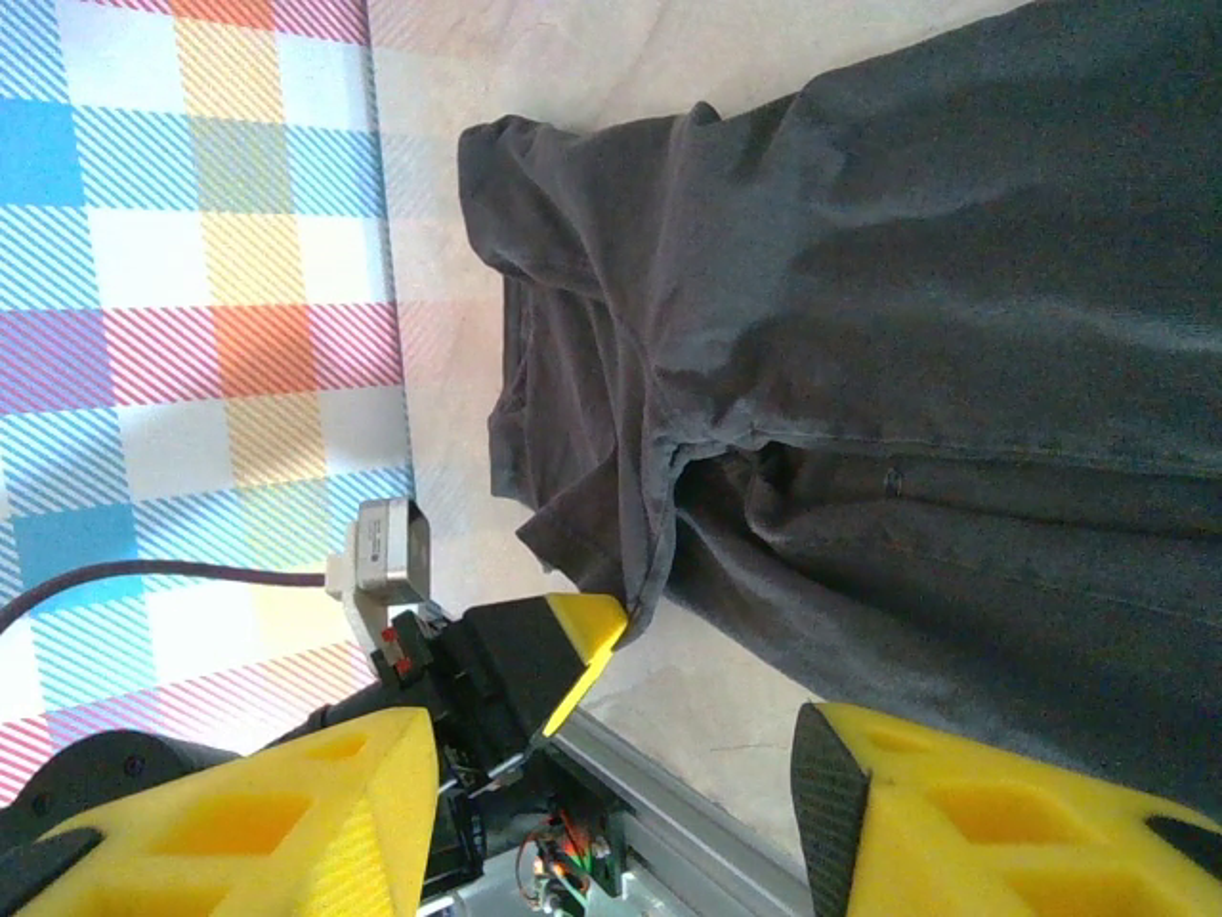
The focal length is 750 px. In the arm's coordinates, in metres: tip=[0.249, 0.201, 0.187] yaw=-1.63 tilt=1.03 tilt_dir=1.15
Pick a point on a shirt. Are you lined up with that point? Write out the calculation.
Shirt: pixel (955, 344)
Where the gripper would land, going straight down: (1203, 539)
Error right in the image ≈ -0.066 m
Error up in the image ≈ 0.047 m
Image right, in the arm's axes = (cos(yaw), sin(yaw)) = (cos(-1.63), sin(-1.63)) = (-0.059, -0.998)
Image up, in the arm's axes = (-sin(yaw), cos(yaw)) = (0.998, -0.059)
Move = error right × image right + error up × image up = -0.066 × (-0.059, -0.998) + 0.047 × (0.998, -0.059) = (0.051, 0.063) m
New position = tip + move = (0.249, 0.201) + (0.051, 0.063) = (0.300, 0.264) m
Distance to move = √(0.051² + 0.063²) = 0.081 m
Lined up (within 0.02 m)? 0.081 ≥ 0.02, so no
